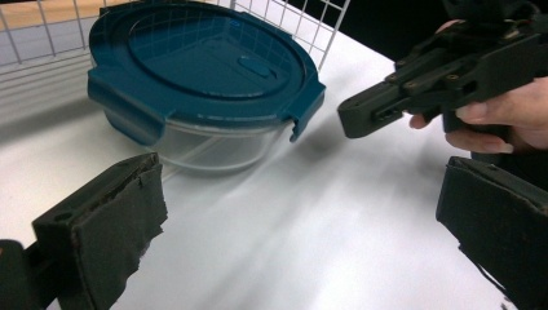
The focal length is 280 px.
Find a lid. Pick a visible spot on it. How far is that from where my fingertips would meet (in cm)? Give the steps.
Where the fingertips would meet: at (298, 173), depth: about 11.4 cm
Lid: at (198, 66), depth: about 17.2 cm
Ahead = object depth - fingertip depth = 17.2 - 11.4 = 5.8 cm
Right of the fingertips: about -5.6 cm
Down from the fingertips: about -6.2 cm
Straight-line distance = sqrt(ahead^2 + right^2 + down^2) = sqrt(5.8^2 + (-5.6)^2 + (-6.2)^2) = 10.2 cm
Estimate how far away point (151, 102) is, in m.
0.140
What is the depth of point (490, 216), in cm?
7.2
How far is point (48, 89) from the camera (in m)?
0.213
